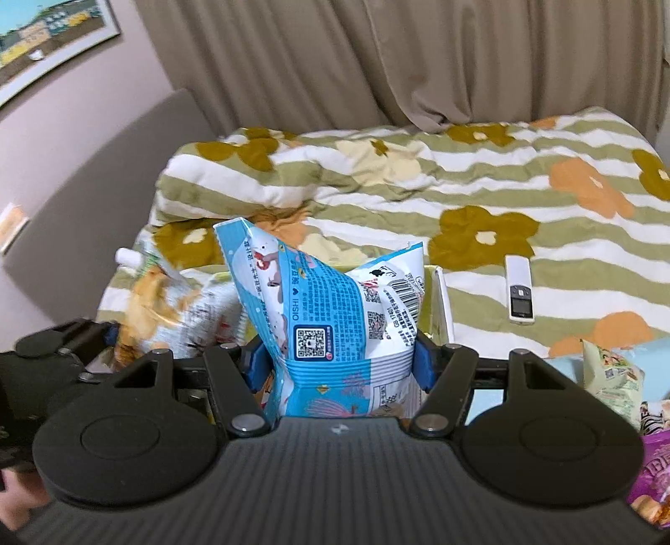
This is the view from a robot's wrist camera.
(1) What's the camera's distance to the white remote near (519, 295)? No need to be exact.
Solution: about 539 mm
(2) Tell me how much more distant pixel (325, 124) is than the blue Oishi snack bag near (335, 310). No need to be exact.
Solution: about 1233 mm
(3) Between pixel (119, 320) and the green striped flower quilt near (460, 188), which is further from where the shot was taken?
Solution: the green striped flower quilt near (460, 188)
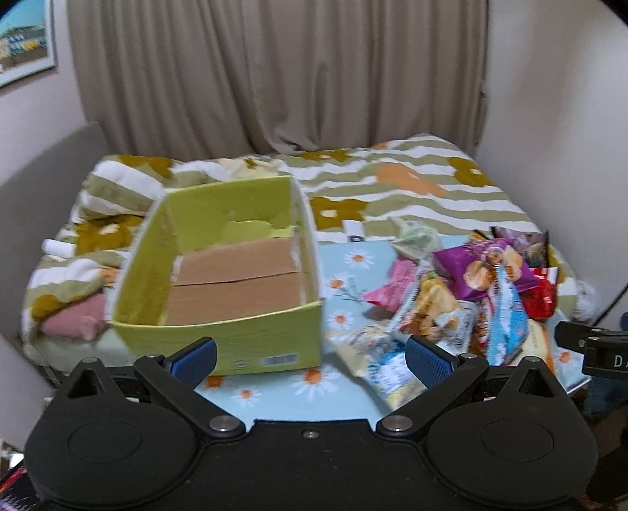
(4) What's the camera's distance to the box near (220, 275)? No need to be exact.
Solution: about 487 mm
(5) Tell me how much more distant pixel (212, 152) is than pixel (135, 381). No need to be exact.
Solution: about 1383 mm
(6) Between pixel (202, 417) and pixel (275, 48), which is further from where the shot was taken?
Solution: pixel (275, 48)
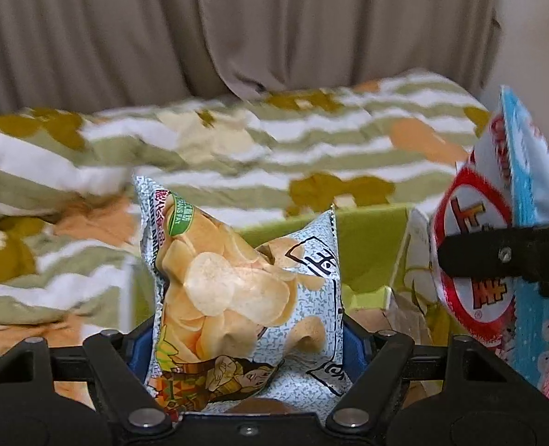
(7) What's the camera's distance to the green box near (369, 242)? No need to be exact.
Solution: about 306 mm
(8) Tell me how much more distant pixel (308, 35) is than pixel (38, 290). No need to be exact.
Solution: about 577 mm
(9) Between pixel (69, 53) and pixel (322, 196), which is further from where the shot was taken?
Solution: pixel (69, 53)
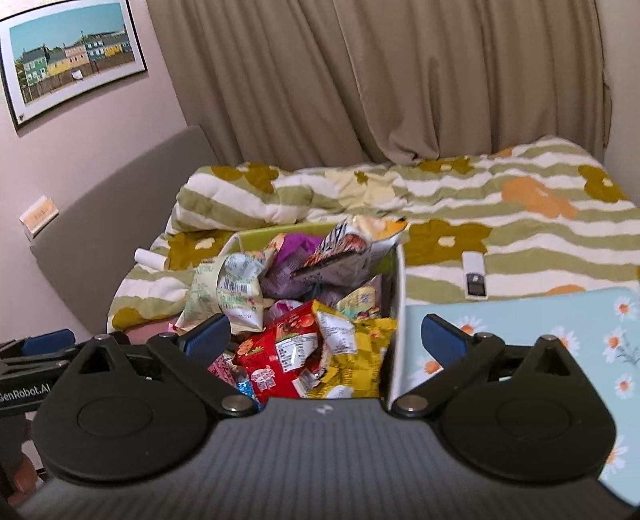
(10) What's the camera's distance to pixel (261, 174)? No need to be exact.
Solution: about 1010 mm
(11) Tell me how much more distant pixel (323, 113) is than the striped floral bedspread near (480, 200). No need to be exact.
Solution: about 442 mm
(12) Between the red packet near (280, 348) and pixel (343, 64), which is further from where the shot was taken?
Solution: pixel (343, 64)
